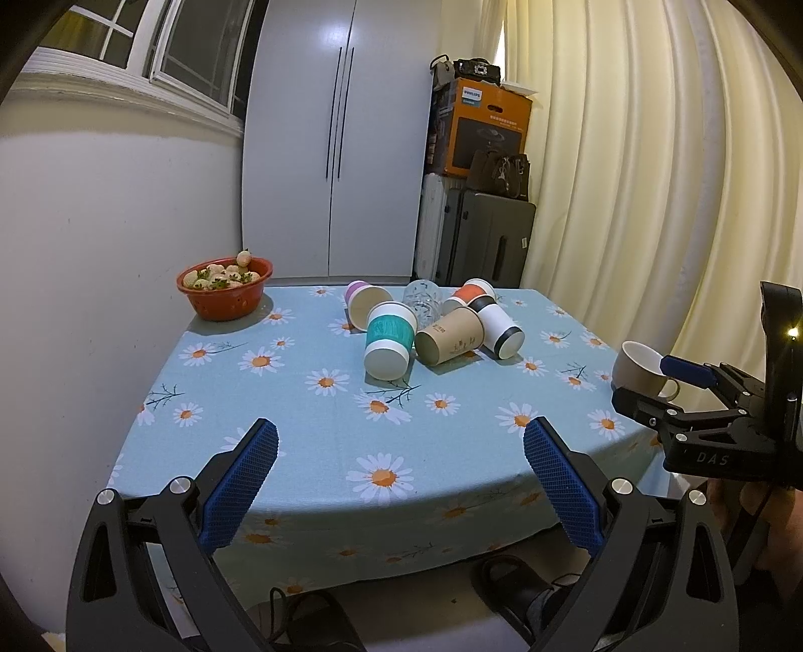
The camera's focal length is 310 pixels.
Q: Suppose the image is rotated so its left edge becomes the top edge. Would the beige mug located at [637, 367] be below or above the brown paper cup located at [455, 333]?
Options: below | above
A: below
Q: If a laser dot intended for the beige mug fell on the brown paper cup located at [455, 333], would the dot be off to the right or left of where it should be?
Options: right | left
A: left
